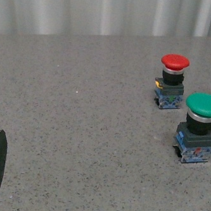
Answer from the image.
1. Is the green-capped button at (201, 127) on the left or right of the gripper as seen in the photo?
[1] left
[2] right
2
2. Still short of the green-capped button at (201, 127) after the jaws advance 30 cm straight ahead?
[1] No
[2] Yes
1
